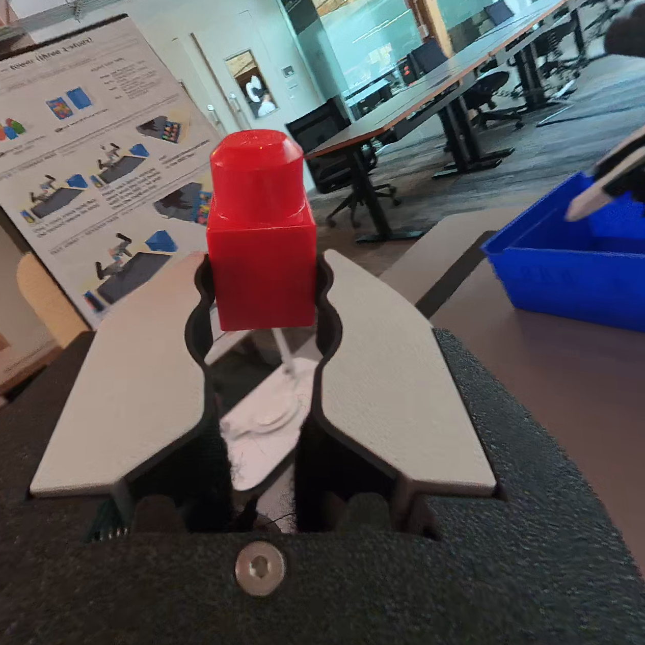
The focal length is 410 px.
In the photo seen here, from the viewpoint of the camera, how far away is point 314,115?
9.933 feet

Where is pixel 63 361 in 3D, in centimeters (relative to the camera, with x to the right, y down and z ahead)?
(-5.4, 0.8, 7.9)

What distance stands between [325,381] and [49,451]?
50 millimetres

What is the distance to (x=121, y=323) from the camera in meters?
0.090

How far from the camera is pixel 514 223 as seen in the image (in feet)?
1.912

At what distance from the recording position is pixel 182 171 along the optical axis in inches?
19.84

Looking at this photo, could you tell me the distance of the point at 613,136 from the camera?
8.976 ft

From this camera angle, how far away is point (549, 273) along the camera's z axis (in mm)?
511

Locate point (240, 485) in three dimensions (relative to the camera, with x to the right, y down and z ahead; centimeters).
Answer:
(-11.0, 20.1, 52.7)

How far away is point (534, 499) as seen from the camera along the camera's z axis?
69 millimetres

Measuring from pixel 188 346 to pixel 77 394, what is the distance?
23 millimetres

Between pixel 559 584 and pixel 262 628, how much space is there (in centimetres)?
3.8

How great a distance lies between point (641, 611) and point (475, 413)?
3.0 centimetres

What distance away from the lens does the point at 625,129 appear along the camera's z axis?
2.715 m

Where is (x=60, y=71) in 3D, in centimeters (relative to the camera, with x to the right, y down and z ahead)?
(-33.5, -32.1, 44.8)

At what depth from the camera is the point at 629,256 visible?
0.427m

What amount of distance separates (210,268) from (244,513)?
1.459 feet
